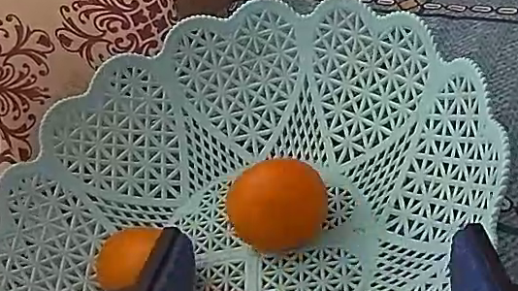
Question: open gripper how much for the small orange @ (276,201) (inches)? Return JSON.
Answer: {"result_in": 1.6}

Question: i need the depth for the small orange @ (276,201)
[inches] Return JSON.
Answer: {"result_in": 9.0}

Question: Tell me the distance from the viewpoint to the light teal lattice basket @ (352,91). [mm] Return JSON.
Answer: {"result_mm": 278}

